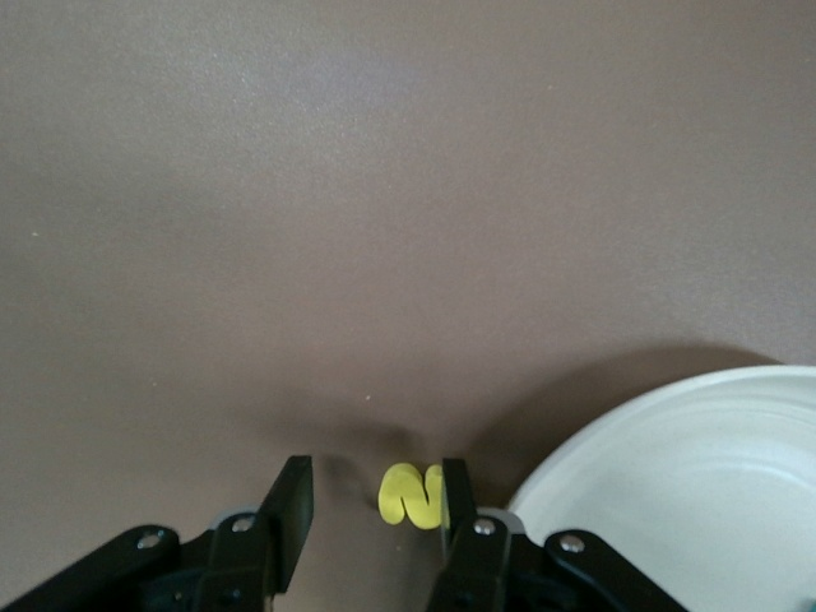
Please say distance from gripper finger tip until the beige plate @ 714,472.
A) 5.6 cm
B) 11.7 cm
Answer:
B)
